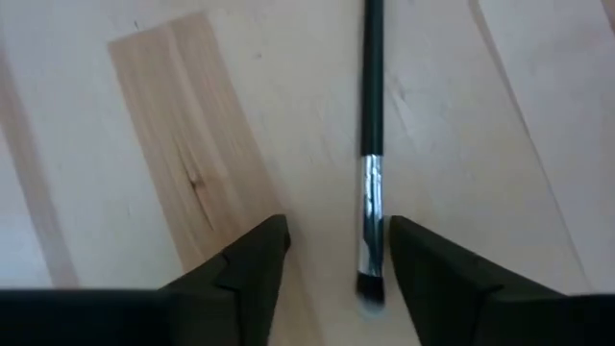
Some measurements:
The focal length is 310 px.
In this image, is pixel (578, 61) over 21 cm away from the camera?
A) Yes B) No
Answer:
B)
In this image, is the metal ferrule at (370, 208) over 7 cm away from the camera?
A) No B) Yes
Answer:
B)
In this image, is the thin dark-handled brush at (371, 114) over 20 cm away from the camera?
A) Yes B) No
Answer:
B)
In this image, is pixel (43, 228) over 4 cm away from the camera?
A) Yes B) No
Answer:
A)
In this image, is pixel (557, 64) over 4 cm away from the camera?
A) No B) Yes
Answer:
B)
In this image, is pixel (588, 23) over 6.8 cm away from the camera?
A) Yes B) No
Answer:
A)
